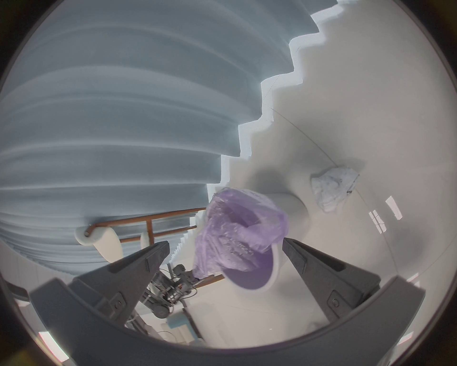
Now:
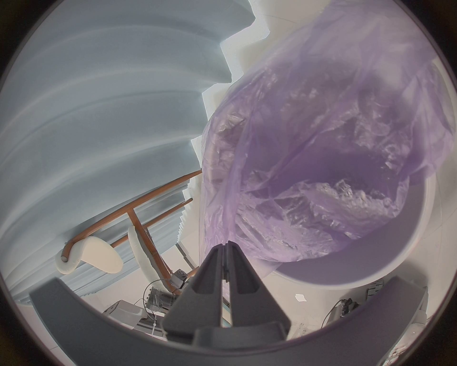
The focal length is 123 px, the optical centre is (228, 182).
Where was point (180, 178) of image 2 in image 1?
[191, 209]
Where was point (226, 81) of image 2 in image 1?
[235, 155]
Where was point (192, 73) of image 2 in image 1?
[214, 150]
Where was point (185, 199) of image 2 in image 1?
[190, 224]
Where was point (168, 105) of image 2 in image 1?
[196, 161]
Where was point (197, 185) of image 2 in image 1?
[202, 217]
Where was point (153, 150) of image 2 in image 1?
[178, 184]
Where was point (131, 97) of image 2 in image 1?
[174, 150]
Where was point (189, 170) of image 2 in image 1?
[199, 205]
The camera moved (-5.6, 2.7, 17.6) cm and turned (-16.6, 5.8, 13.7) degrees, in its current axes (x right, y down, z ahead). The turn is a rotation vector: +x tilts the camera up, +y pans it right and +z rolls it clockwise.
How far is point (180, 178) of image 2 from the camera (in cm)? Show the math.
Same point in image 1: (191, 209)
Lens distortion: small
Corrected for the turn = (191, 209) rotated by (16.6, -5.8, -13.7) degrees = (182, 183)
Disparity in y = 183 - 178 = 5 px, too small to triangulate
Depth by eye: about 52.6 cm
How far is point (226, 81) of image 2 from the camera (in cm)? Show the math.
Same point in image 1: (235, 155)
Lens distortion: too large to triangulate
Depth by eye: about 27.6 cm
